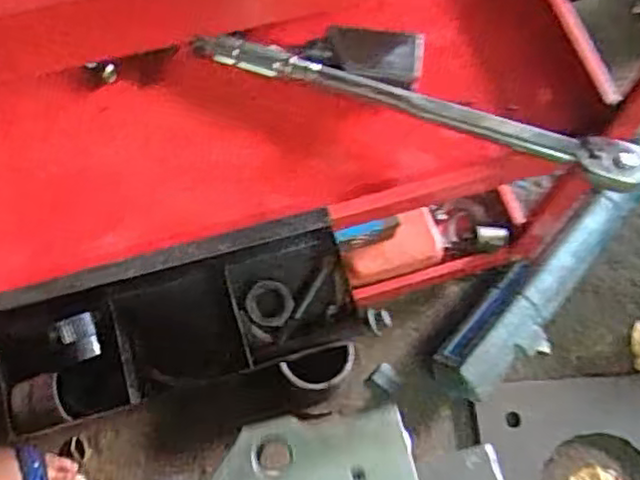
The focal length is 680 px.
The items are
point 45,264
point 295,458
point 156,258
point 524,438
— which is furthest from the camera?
point 524,438

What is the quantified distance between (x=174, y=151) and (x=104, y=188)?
0.248 feet

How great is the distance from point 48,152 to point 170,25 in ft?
1.258

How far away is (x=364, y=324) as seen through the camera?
57.9 cm

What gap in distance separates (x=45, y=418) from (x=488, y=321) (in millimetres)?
560

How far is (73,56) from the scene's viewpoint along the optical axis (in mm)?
319

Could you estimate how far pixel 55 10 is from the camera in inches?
11.70

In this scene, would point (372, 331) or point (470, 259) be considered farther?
point (470, 259)

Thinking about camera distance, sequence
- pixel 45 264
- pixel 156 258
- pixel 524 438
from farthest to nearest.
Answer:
pixel 524 438 → pixel 45 264 → pixel 156 258

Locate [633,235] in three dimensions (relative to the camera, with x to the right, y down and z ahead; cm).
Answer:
(47.3, -0.7, 102.1)

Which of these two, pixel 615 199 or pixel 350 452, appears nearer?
pixel 350 452

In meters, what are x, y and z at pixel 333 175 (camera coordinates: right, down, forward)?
(0.013, -0.062, 0.652)

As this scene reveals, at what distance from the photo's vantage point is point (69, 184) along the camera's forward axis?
0.647m

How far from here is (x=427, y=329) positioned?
0.948 m

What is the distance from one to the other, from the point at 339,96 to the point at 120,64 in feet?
0.717

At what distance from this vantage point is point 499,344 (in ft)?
2.809

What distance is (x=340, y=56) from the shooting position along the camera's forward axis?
66.8 cm

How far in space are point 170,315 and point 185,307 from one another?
0.016 m

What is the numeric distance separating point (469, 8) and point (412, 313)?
43.7 cm

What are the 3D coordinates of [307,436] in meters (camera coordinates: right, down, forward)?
(-0.005, 0.085, 0.293)

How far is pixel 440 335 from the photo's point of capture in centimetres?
93.2

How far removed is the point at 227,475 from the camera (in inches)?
11.26

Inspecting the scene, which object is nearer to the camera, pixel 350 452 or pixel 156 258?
pixel 350 452
